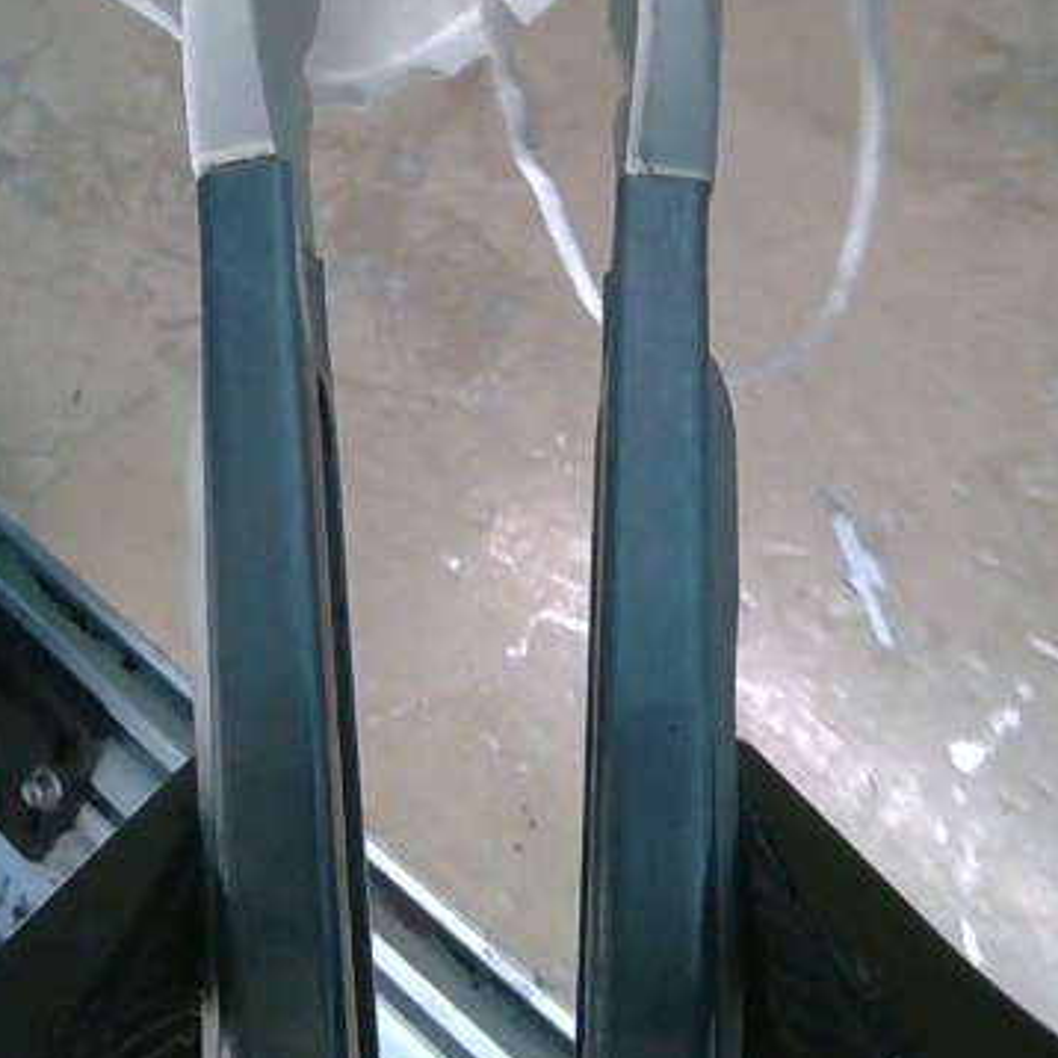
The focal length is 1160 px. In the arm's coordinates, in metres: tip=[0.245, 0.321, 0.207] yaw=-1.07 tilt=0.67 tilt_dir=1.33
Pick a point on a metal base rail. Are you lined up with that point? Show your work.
Metal base rail: pixel (90, 645)
Going straight down, the gripper lands at: (473, 801)
Error right in the picture ~ -0.274 m
Error up in the picture ~ -0.067 m, ignoring height (the point only appears above the landing spot because of the viewpoint)
Picture right, in the arm's axes = (cos(yaw), sin(yaw)) = (cos(-1.07), sin(-1.07)) = (0.480, -0.877)
Picture up, in the arm's axes = (-sin(yaw), cos(yaw)) = (0.877, 0.480)
Move = error right * picture right + error up * picture up = -0.274 * (0.480, -0.877) + (-0.067) * (0.877, 0.480) = (-0.190, 0.208) m
New position = tip + move = (0.245, 0.321) + (-0.190, 0.208) = (0.055, 0.529) m
Length of the move = sqrt((-0.190)**2 + 0.208**2) = 0.282 m
Lined up (within 0.02 m)? 0.282 >= 0.02, so no
